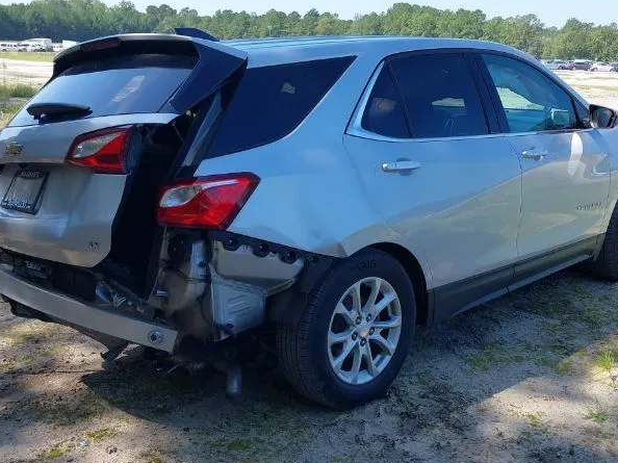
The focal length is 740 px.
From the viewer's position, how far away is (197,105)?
11.1ft

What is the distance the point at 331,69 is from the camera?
375 cm

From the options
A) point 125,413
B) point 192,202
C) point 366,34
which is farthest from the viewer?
point 366,34

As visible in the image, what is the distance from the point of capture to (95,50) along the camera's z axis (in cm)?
390

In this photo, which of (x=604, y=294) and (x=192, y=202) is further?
(x=604, y=294)

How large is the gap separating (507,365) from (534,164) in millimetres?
1261

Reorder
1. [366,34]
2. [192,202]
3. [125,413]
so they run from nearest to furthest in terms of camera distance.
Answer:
[192,202]
[125,413]
[366,34]

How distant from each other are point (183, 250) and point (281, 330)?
2.01 ft

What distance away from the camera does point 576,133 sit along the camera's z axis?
200 inches

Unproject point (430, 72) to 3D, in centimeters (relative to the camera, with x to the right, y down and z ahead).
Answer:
(69, -91, 423)

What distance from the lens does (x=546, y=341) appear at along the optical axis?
4.66m

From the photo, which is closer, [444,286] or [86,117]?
[86,117]

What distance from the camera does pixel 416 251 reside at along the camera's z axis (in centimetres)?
389

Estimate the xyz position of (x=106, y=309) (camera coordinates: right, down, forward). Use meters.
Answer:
(-0.89, 0.34, 3.32)

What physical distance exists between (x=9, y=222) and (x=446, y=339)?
8.70ft

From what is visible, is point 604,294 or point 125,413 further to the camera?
point 604,294

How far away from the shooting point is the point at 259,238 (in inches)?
128

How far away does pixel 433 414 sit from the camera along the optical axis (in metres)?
3.73

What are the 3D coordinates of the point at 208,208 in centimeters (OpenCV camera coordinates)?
(-42, -10, 317)

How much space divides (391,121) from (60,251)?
175 centimetres

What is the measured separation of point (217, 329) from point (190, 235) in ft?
1.40

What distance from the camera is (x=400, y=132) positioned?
389cm

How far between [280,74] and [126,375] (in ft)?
6.21
